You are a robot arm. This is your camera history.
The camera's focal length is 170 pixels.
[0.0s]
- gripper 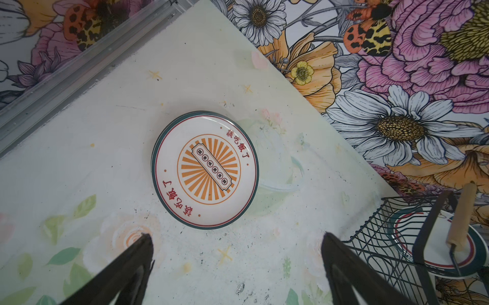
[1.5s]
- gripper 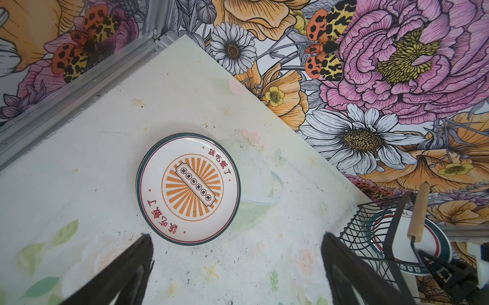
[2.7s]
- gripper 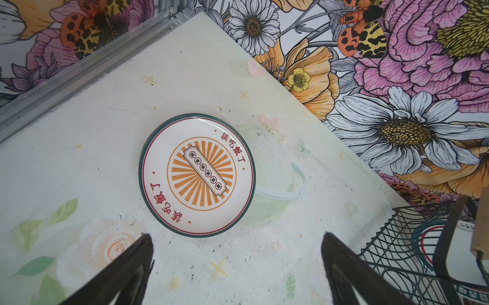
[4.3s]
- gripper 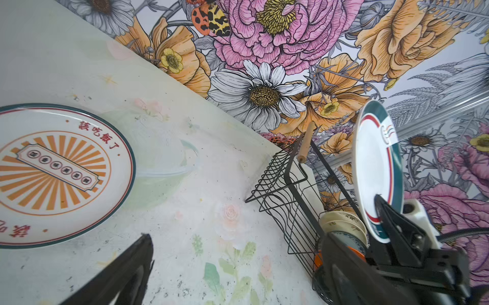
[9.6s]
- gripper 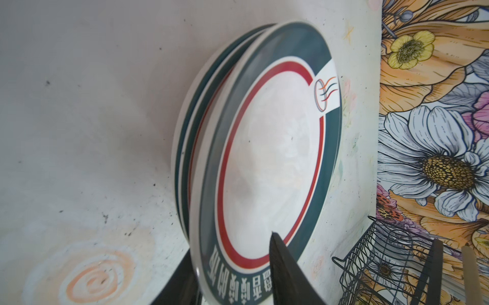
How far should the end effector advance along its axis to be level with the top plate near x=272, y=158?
63 millimetres.
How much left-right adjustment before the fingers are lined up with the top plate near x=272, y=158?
Right by 30 millimetres.
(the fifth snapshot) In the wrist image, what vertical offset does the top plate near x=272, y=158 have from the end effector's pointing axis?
Up by 15 millimetres.
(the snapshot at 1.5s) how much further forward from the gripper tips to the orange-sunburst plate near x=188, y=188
181 millimetres.
